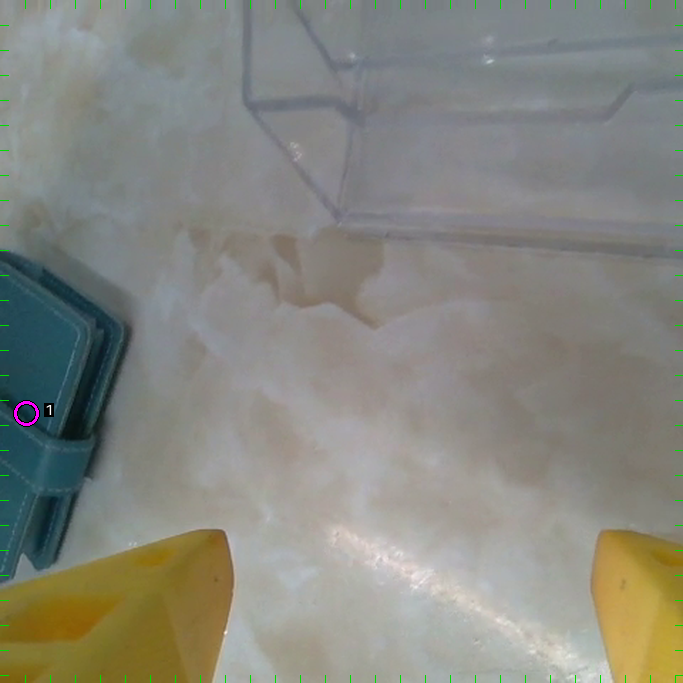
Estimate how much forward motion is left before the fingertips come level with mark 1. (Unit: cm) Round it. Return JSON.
{"result_cm": 10}
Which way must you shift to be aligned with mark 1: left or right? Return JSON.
{"result": "left"}
